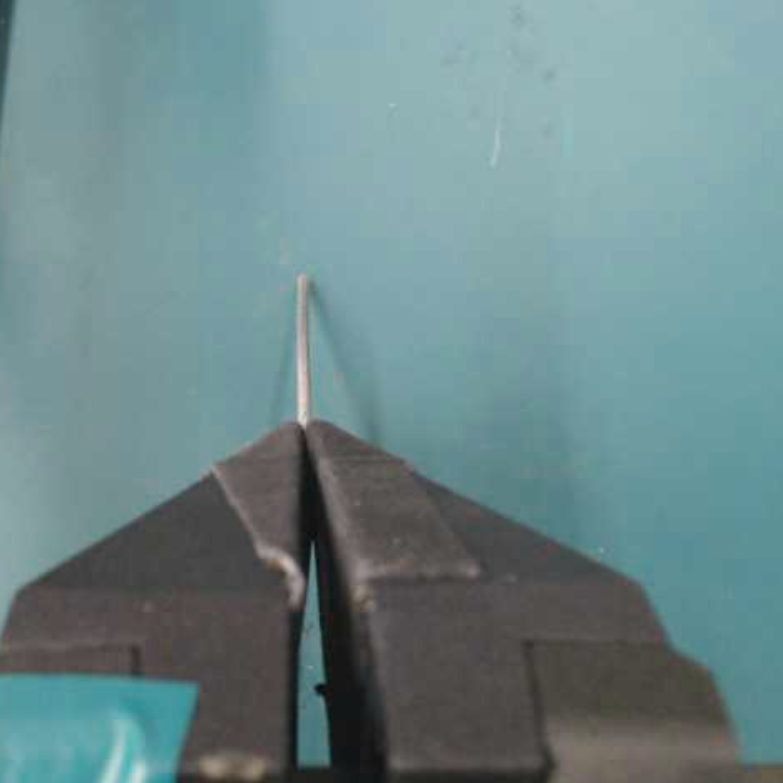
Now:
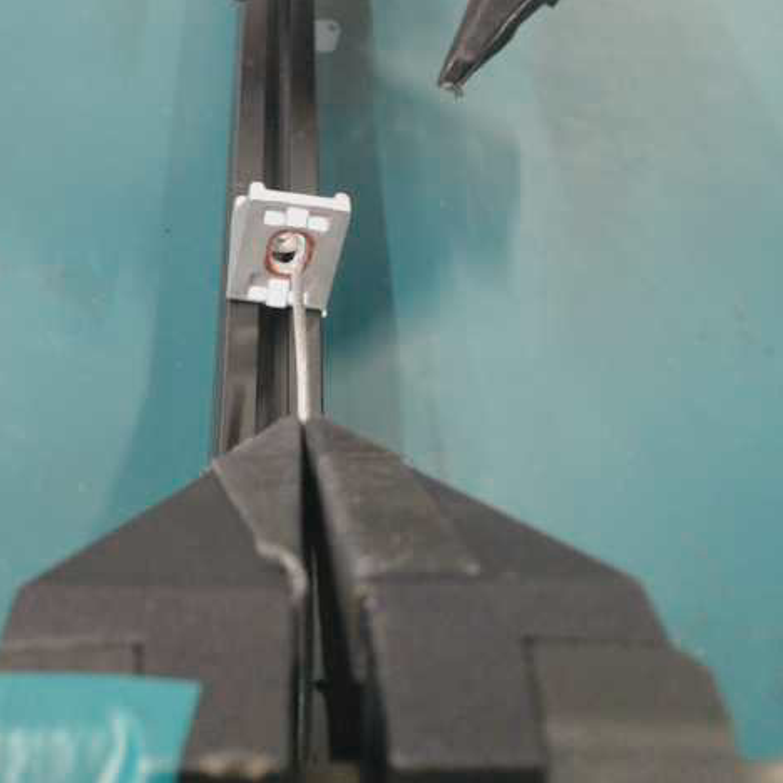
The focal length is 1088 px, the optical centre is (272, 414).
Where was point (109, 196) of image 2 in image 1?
out of view
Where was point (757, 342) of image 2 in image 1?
[529, 56]
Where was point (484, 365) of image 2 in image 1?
[112, 141]
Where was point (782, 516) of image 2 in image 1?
[481, 332]
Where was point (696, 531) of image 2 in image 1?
[350, 365]
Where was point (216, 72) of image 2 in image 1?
out of view
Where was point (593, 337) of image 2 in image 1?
[280, 77]
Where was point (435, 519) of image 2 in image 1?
on the gripper
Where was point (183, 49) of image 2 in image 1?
out of view
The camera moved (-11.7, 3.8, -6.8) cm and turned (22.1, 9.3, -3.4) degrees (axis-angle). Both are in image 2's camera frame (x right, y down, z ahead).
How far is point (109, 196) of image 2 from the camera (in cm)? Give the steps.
Match in image 1: out of view, so can't triangulate
Estimated depth ≈ 28.8 cm
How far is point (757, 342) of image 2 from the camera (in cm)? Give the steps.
Match in image 1: (529, 56)
Lens distortion: small
Without the rotation = (529, 56) rotated by (-22.1, -9.3, 3.4) degrees = (346, 501)
Parallax in x = 346 − 757 = -411 px
Pixels from centre = 346 − 272 = 74 px
Depth = (focal length × move right − pixels from centre × move ahead) ÷ parallax = (1088 × (-11.7) − 74 × (-6.8)) ÷ (-411) = (-12729.6 − (-503.2)) ÷ (-411) = -12226.4 ÷ (-411) = 29.7 cm
